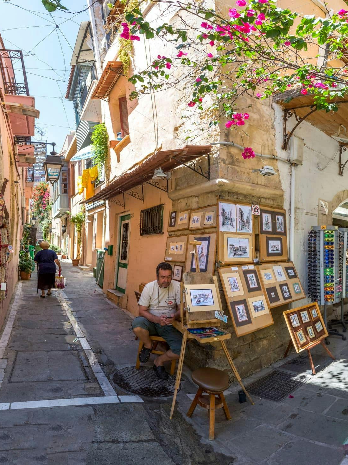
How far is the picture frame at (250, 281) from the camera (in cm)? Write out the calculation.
Edge pixels: (249, 269), (255, 291)
True span ≈ 33.6 cm
Span in the image = √((255 - 249)² + (291 - 269)²) = 23 px
Focal length ≈ 350 px
Distance = focal length · true span / span in the image = 350 · 33.6 / 23 = 511.3 cm
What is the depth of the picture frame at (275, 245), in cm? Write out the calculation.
Edge pixels: (274, 237), (274, 256)
True span ≈ 31.9 cm
Span in the image = 256 - 237 = 19 px
Distance = focal length · true span / span in the image = 350 · 31.9 / 19 = 587.6 cm
